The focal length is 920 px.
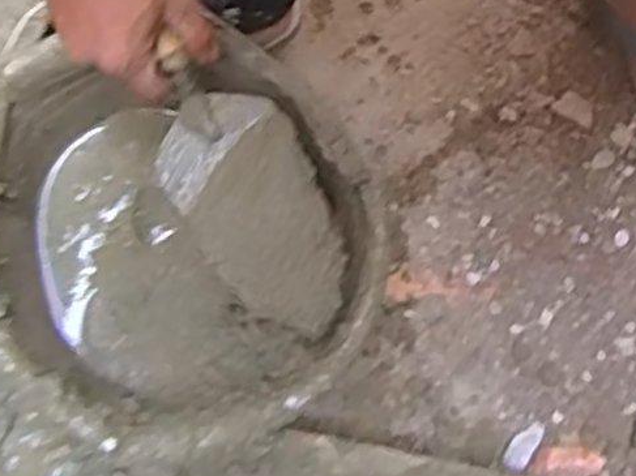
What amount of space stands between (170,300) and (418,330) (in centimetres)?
23.4

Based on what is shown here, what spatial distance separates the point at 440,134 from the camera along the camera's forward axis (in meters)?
0.868

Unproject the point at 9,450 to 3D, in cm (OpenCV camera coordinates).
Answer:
(-23.9, 16.4, 72.2)

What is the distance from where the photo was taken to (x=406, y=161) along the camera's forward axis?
863 millimetres

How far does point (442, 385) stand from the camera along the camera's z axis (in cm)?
82.2

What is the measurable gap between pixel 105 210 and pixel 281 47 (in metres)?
0.250

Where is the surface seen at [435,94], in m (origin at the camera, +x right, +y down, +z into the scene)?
(0.113, -0.139, 0.878)

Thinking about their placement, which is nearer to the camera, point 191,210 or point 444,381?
point 191,210

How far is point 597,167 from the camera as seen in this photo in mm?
865

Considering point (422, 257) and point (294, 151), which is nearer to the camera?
point (294, 151)

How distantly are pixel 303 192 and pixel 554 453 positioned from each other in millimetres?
334

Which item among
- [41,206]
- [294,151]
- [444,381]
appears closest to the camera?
[294,151]

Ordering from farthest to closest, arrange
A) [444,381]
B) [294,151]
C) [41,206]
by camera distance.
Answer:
[444,381] → [41,206] → [294,151]

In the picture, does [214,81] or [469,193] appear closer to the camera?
[214,81]

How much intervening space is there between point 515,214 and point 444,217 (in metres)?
0.065

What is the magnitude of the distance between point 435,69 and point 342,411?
332 millimetres

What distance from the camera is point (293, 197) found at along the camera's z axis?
594mm

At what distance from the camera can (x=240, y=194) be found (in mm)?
602

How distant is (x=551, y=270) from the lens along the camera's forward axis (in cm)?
84.8

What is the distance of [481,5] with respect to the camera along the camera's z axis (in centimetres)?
89.7

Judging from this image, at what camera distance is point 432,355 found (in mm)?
828

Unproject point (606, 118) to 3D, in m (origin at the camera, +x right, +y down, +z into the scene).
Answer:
(0.273, -0.114, 0.872)

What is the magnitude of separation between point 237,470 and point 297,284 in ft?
0.711
